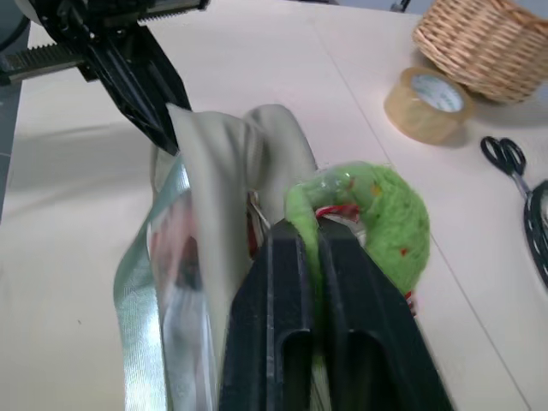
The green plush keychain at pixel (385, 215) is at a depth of 10 centimeters.
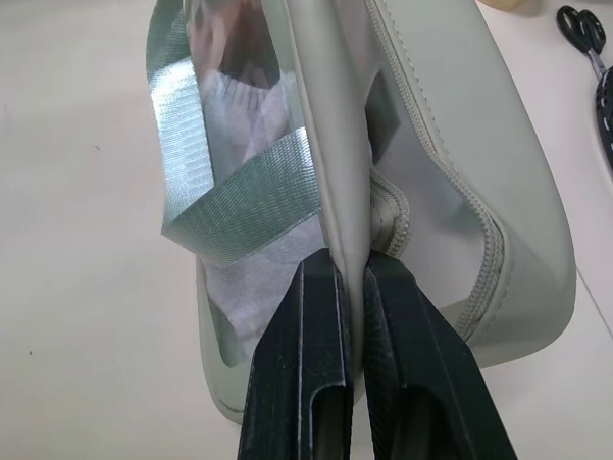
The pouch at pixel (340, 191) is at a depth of 8 centimeters.
